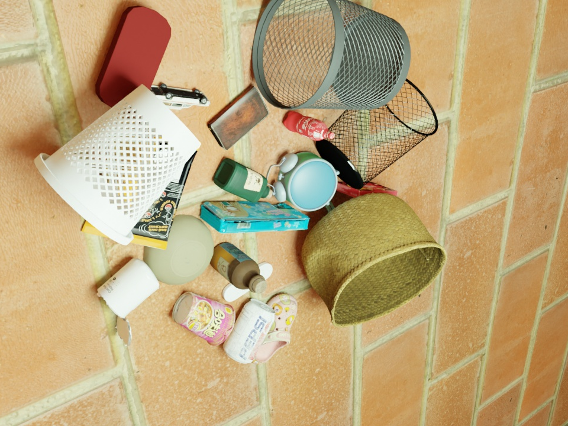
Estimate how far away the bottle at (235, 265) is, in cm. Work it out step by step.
Opposite edges: (213, 249), (265, 289)
True span ≈ 13.6 cm
Span in pixels = √((265 - 213)² + (289 - 249)²) = 66 px
Focal length ≈ 540 px
Depth = focal length · true span / span in pixels = 540 · 13.6 / 66 = 111.3 cm
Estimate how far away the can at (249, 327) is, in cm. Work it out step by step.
Opposite edges: (265, 303), (235, 360)
True span ≈ 15.2 cm
Span in pixels = √((265 - 235)² + (360 - 303)²) = 64 px
Depth = focal length · true span / span in pixels = 540 · 15.2 / 64 = 128.2 cm
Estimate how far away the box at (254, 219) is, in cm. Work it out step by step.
Opposite edges: (200, 217), (309, 217)
True span ≈ 22.9 cm
Span in pixels = 309 - 200 = 109 px
Depth = focal length · true span / span in pixels = 540 · 22.9 / 109 = 113.4 cm
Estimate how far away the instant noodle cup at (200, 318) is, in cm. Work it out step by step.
Opposite edges: (172, 308), (232, 328)
True span ≈ 13.6 cm
Span in pixels = √((232 - 172)² + (328 - 308)²) = 63 px
Depth = focal length · true span / span in pixels = 540 · 13.6 / 63 = 116.6 cm
